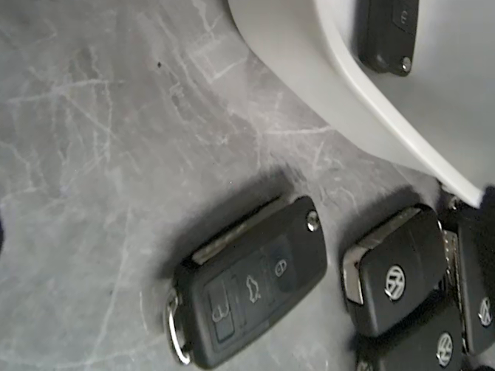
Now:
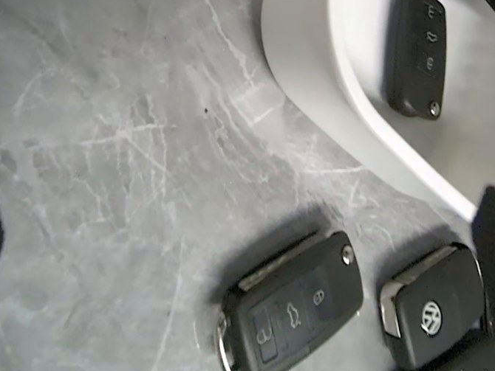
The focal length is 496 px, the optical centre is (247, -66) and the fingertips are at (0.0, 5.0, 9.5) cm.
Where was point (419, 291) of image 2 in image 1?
[383, 255]
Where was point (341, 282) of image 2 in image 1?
[305, 251]
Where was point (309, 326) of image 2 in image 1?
[269, 299]
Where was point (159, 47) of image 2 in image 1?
out of view
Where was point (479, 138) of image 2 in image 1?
[449, 94]
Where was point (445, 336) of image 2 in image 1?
[407, 300]
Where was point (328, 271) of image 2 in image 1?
[291, 239]
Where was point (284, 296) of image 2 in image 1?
[244, 268]
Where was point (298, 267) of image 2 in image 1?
[259, 236]
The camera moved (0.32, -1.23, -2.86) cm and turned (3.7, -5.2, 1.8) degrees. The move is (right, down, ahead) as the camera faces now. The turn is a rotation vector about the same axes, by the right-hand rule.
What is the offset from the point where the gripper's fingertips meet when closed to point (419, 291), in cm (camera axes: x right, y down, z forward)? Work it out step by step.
Same point in image 1: (383, 255)
Lens distortion: small
Corrected for the turn = (383, 255) rotated by (-3.7, 5.2, -1.8) degrees = (452, 308)
Disparity in x = 452 - 419 = 33 px
Pixels from centre = 452 - 247 = 205 px
Depth = (focal length × move right - pixels from centre × move ahead) / disparity = (496 × 0.32 - 205 × (-2.86)) / 33 = (158.72 - (-586.3)) / 33 = 745.02 / 33 = 22.6 cm
Right of the camera ≈ 7.9 cm
Down from the camera ≈ 15.3 cm
Offset = (right, down, depth) - fingertips = (7.9, 15.3, 22.6) - (0.0, 5.0, 9.5) = (7.9, 10.3, 13.1) cm
Is that point where the fingertips would close? no
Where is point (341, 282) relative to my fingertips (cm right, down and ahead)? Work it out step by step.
Same point in image 1: (305, 251)
Lens distortion: small
Corrected for the turn = (305, 251) rotated by (-3.7, 5.2, -1.8) degrees = (366, 301)
Disparity in x = 366 - 341 = 25 px
Pixels from centre = 366 - 247 = 119 px
Depth = (focal length × move right - pixels from centre × move ahead) / disparity = (496 × 0.32 - 119 × (-2.86)) / 25 = (158.72 - (-340.34)) / 25 = 499.06 / 25 = 20.0 cm
Right of the camera ≈ 3.8 cm
Down from the camera ≈ 13.2 cm
Offset = (right, down, depth) - fingertips = (3.8, 13.2, 20.0) - (0.0, 5.0, 9.5) = (3.8, 8.2, 10.5) cm
Is that point where the fingertips would close? no
